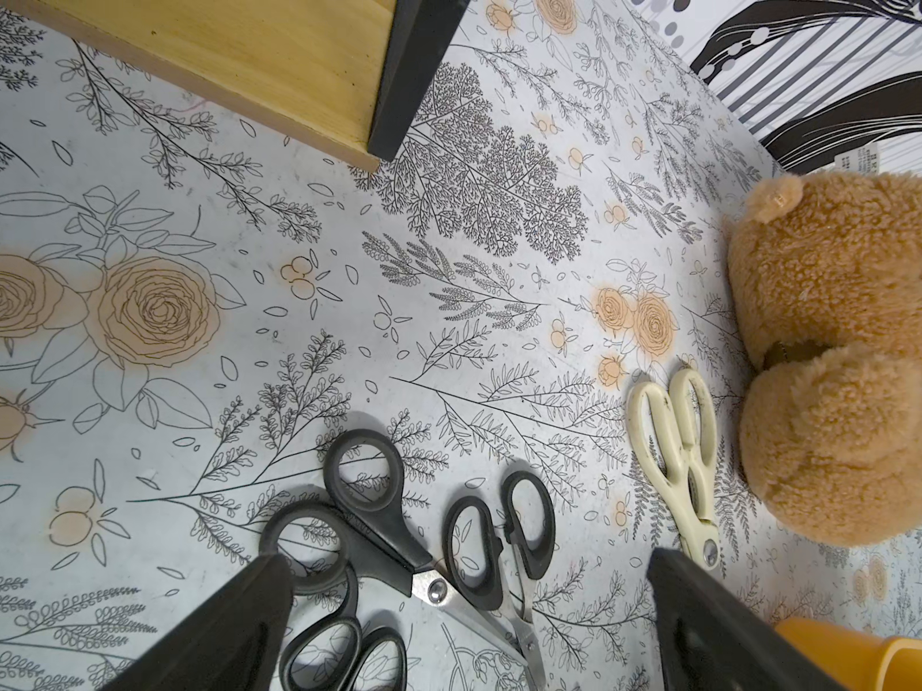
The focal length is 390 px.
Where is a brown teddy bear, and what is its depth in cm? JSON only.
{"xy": [868, 265], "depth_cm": 24.4}
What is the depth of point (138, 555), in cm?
13.3
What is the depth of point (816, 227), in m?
0.254
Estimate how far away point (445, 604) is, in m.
0.178
